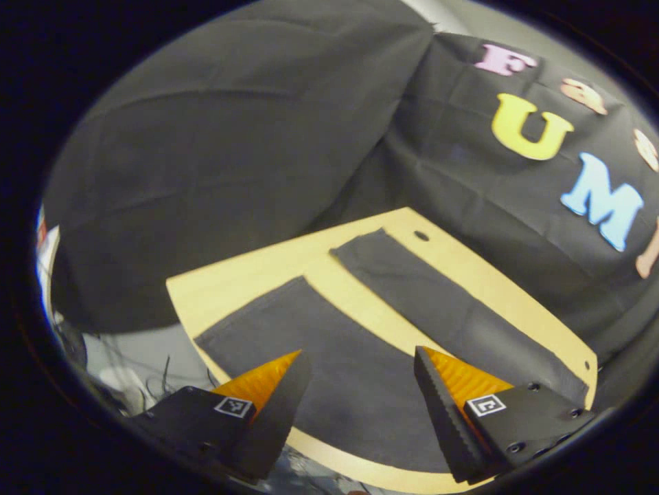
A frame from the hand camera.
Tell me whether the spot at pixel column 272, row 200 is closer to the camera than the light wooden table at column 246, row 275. nope
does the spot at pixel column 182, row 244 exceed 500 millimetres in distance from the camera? yep
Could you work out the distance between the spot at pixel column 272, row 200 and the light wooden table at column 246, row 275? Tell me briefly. approx 770 millimetres
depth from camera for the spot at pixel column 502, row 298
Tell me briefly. About 519 millimetres from the camera.
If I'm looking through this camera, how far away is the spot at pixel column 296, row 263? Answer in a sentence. That's 462 millimetres.
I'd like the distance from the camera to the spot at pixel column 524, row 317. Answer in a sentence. The depth is 447 millimetres.
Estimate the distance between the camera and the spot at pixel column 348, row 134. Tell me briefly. Depth: 1063 millimetres.
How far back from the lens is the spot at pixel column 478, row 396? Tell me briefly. 62 millimetres or so.
